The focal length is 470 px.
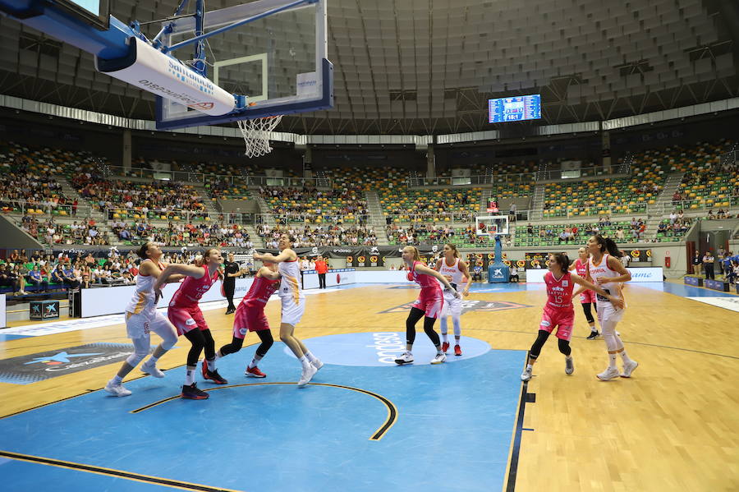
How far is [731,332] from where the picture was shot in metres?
10.1

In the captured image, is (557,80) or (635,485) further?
(557,80)

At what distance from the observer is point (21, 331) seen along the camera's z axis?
12078 mm

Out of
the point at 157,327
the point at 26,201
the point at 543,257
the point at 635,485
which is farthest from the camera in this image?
the point at 543,257

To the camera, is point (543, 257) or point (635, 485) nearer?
point (635, 485)

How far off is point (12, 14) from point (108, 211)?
27.6 meters

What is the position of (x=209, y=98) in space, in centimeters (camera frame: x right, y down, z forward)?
(-242, -223, 706)

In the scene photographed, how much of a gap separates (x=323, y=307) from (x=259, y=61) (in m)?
10.1

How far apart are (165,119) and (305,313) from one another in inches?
317

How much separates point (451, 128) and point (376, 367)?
1476 inches

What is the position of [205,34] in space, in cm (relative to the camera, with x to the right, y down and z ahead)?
(-271, -349, 770)

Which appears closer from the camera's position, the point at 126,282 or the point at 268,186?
the point at 126,282

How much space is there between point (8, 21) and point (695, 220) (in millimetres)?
40977

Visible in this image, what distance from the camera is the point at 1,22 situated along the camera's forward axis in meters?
23.5

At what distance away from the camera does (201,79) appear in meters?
6.85

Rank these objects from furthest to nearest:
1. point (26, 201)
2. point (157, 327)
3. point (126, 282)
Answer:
point (26, 201) → point (126, 282) → point (157, 327)

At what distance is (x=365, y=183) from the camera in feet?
141

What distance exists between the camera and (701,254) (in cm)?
2956

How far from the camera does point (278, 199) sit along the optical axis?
3869cm

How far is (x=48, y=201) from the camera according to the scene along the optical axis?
2672cm

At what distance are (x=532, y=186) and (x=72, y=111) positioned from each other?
35.2m

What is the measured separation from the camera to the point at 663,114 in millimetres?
36406

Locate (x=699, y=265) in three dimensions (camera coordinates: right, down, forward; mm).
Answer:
(19437, 1162, 27422)
